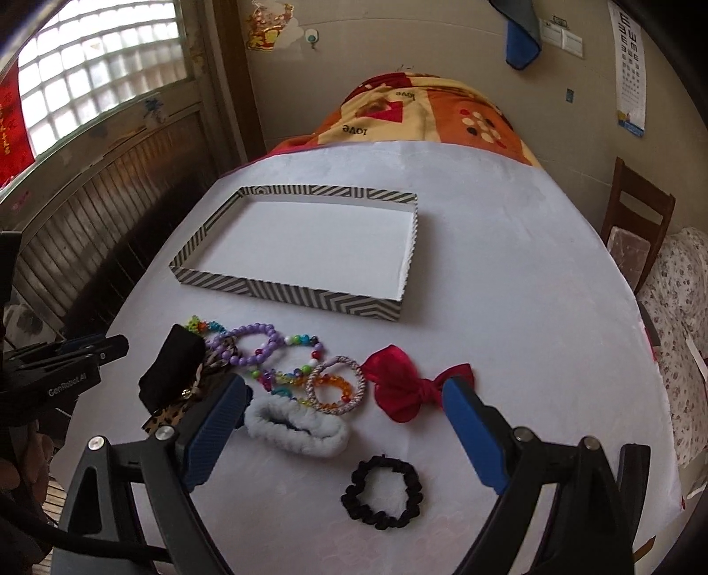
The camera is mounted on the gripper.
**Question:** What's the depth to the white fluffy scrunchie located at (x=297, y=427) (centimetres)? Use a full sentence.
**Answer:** In camera coordinates, the white fluffy scrunchie located at (x=297, y=427) has a depth of 19.1 cm.

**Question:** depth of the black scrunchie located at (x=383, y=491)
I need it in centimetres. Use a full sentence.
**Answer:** Along the camera's viewing axis, the black scrunchie located at (x=383, y=491) is 18.1 cm out.

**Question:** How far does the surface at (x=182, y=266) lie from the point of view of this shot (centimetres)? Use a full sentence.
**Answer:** Relative to the camera, the surface at (x=182, y=266) sits at a depth of 35.7 cm.

